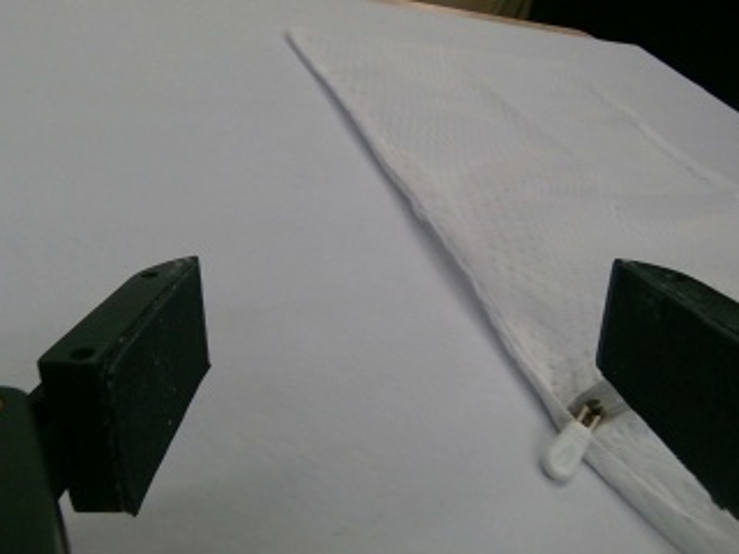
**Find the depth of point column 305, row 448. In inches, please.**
6.0

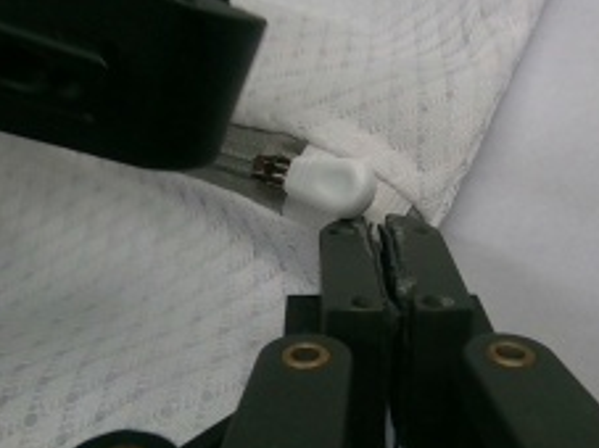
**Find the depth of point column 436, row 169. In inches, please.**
4.3

